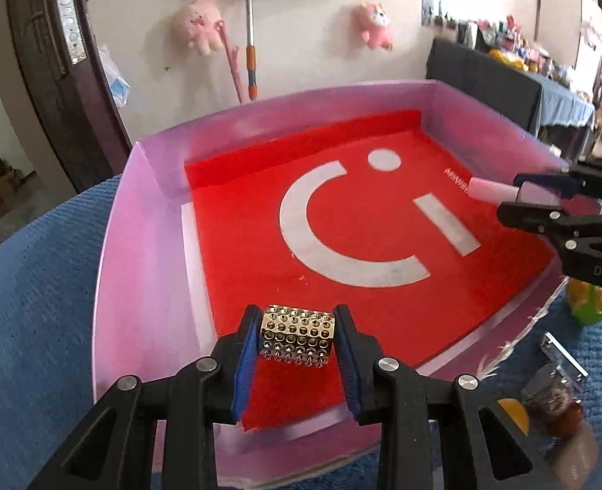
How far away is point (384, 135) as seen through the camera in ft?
0.850

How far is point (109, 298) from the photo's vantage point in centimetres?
9.1

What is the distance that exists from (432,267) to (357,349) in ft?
0.348

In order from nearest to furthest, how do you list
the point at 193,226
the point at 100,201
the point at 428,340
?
the point at 428,340 → the point at 193,226 → the point at 100,201

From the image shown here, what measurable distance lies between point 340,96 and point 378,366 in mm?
225

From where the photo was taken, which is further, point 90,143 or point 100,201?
point 90,143

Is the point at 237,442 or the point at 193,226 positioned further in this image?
the point at 193,226

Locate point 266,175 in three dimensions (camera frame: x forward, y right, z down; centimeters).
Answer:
(23.2, -3.1, -6.1)

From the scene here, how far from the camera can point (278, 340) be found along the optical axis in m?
0.103

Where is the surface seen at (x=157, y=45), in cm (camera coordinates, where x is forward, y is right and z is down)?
(71.0, -54.5, -76.5)

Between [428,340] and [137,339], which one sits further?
[428,340]

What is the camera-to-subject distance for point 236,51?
799 mm

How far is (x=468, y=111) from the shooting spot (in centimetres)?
21.0

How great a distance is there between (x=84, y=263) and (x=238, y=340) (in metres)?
0.199

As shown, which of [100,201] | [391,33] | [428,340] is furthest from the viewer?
[391,33]

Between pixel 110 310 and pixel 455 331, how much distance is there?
0.177 m

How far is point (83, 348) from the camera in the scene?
0.135m

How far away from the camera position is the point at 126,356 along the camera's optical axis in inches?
3.39

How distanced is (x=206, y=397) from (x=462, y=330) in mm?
142

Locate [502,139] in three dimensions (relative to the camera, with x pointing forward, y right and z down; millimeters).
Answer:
(186, 190, -99)

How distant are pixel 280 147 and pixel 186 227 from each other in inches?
4.22

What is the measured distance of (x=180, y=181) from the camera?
217mm

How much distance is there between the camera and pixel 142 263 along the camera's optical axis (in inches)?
5.45
